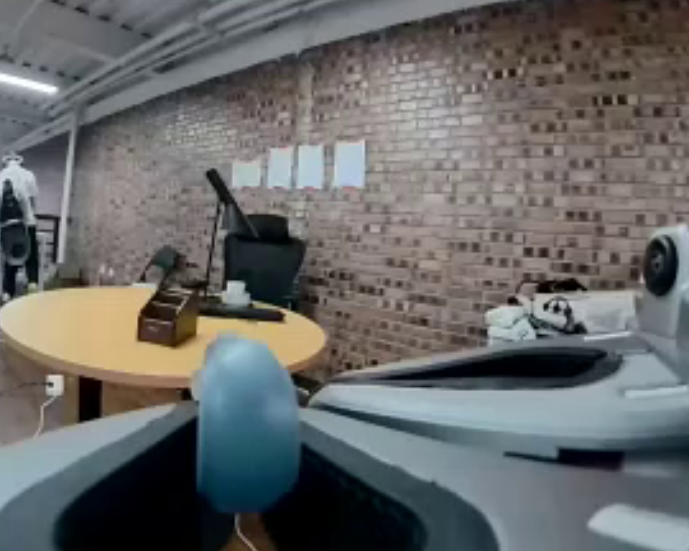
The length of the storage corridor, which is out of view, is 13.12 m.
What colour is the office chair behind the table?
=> Black
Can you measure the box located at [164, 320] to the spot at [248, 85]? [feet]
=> 8.4
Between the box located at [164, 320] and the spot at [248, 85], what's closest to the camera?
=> box located at [164, 320]
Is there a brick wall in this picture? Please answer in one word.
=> Yes
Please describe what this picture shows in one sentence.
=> The picture shows an indoor workspace with a rounded table holding a monitor and a dark organiser, a black office chair behind it, sheets of paper on the wall, and grey and white equipment with a blue rounded object in the foreground.
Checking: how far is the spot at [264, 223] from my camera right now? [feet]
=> 7.5
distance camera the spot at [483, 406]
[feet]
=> 0.3
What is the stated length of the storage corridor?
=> 13.12 m
